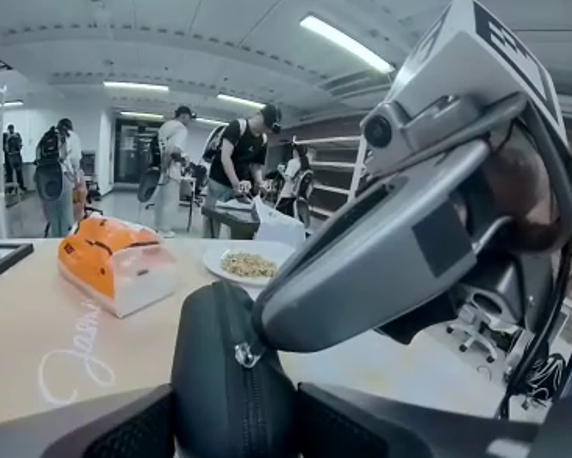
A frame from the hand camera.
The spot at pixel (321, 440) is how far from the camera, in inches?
2.5 inches.
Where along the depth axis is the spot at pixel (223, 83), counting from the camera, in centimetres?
442.0 centimetres.
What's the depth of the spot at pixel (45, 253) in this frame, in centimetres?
26.6 centimetres.
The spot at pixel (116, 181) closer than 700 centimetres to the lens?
Yep.
